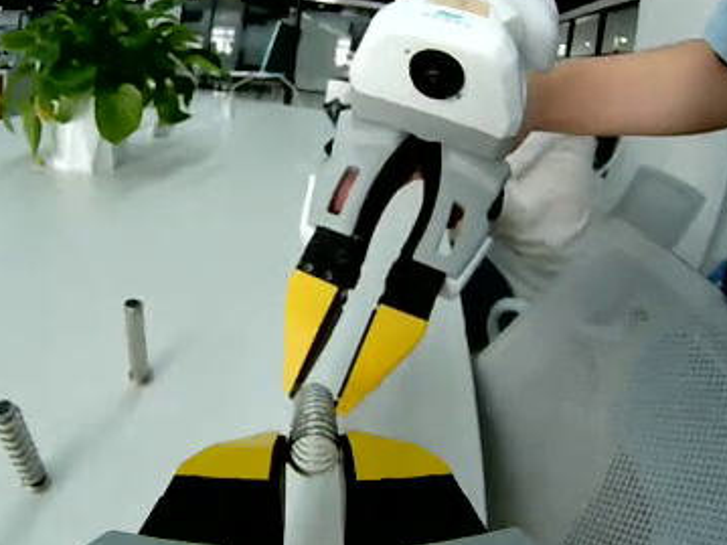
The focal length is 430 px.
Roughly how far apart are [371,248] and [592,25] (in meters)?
4.86

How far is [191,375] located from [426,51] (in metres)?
0.23

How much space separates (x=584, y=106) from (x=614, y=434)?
0.21 metres

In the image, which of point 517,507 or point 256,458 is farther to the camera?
point 517,507

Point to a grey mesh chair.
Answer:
(689, 466)

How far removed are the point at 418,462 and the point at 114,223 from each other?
0.45 m

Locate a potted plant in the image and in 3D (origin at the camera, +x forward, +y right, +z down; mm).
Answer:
(98, 59), at (445, -350, -288)

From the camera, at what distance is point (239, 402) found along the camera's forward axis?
249mm

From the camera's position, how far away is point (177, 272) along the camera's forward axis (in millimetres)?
365

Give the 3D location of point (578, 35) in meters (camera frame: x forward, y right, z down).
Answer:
(3.952, 2.584, -2.627)

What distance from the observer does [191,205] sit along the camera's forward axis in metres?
0.52

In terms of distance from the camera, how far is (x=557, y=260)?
0.91 m

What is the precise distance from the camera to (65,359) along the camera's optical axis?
9.19 inches

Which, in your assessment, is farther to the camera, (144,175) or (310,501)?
(144,175)

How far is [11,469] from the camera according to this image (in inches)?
5.89

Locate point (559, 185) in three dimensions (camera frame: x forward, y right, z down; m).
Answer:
(0.853, 0.432, -0.180)

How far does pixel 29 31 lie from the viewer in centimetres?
45.6

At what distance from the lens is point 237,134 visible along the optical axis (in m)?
0.97

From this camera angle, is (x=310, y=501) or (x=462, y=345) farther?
(x=462, y=345)
